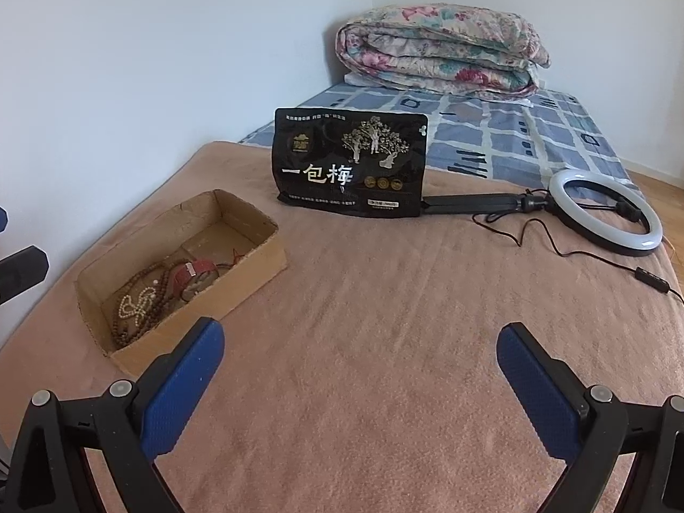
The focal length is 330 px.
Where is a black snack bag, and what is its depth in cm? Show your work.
Position in the image: (347, 162)
Edges: (272, 157), (424, 167)
Apparent size = √((424 - 272)² + (167 - 157)²) = 152 px
True size ≈ 23.4 cm
Distance from the camera = focal length · true size / apparent size = 330 · 23.4 / 152 = 50.8 cm
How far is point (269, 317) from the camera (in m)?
0.360
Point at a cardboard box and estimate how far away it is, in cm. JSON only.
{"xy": [213, 225], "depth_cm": 48.4}
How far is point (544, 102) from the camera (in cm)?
109.2
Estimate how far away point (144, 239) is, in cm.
40.1
